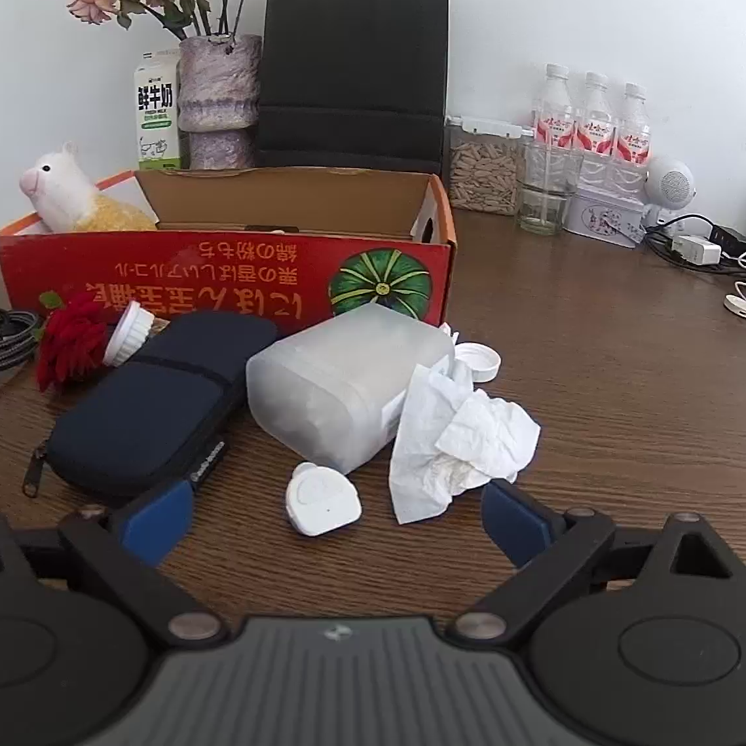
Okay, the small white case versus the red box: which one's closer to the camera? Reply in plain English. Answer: Between the small white case and the red box, the one more in the foreground is the small white case.
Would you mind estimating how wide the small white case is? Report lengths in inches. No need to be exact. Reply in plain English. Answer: The span of the small white case from edge to edge is 1 inch.
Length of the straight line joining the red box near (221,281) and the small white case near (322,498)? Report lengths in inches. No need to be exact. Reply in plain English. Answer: The estimated distance from the small white case to the red box is 6 inches.
